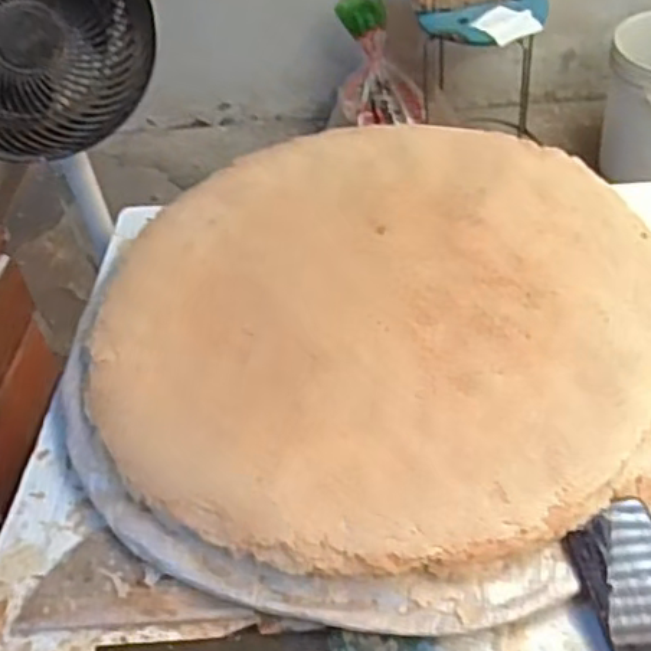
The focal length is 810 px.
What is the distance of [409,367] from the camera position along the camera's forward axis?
80.1 centimetres

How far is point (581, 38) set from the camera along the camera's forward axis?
2224mm

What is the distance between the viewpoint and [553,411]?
0.747 meters

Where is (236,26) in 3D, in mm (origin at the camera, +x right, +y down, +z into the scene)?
(-247, -833, 2222)

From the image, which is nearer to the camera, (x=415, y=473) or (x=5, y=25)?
(x=415, y=473)

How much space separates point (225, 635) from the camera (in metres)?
0.720

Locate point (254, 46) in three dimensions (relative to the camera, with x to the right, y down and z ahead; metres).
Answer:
(-0.201, -0.787, 2.252)

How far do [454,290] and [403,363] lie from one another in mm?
114

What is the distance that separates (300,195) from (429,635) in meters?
0.538

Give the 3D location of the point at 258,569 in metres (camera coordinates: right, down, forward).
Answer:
(-0.058, 0.214, 0.724)

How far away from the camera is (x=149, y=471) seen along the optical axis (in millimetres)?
767

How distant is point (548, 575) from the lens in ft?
2.259

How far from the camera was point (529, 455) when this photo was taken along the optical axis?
723 millimetres

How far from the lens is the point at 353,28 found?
202.9 centimetres

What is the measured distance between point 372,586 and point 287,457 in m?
0.137

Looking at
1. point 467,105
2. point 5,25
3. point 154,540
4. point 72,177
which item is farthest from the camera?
point 467,105

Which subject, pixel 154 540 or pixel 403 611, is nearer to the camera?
pixel 403 611

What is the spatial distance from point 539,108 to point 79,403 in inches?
73.90

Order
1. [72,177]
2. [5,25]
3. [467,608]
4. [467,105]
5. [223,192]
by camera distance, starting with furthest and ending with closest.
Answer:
[467,105], [72,177], [223,192], [5,25], [467,608]

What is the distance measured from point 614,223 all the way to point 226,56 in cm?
164.9

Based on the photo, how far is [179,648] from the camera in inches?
28.29

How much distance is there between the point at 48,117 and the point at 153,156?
4.876 feet

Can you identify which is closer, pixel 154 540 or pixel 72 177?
pixel 154 540
